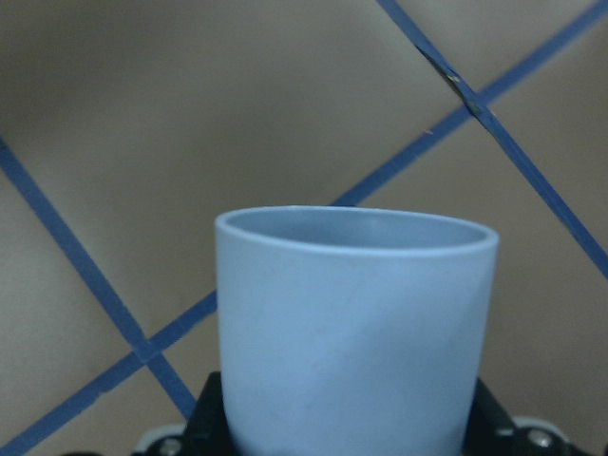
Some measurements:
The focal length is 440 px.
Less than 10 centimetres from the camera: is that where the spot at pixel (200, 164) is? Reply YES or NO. NO.
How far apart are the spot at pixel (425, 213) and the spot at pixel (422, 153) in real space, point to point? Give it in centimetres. Around 3.6 centimetres, point to point.
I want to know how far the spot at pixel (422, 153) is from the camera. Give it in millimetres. Roughly 263 millimetres.
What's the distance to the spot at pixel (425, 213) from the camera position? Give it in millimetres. Approximately 259 millimetres.
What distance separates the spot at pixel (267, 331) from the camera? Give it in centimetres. Roughly 10.8 centimetres from the viewpoint.
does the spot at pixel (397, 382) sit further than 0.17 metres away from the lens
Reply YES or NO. NO.
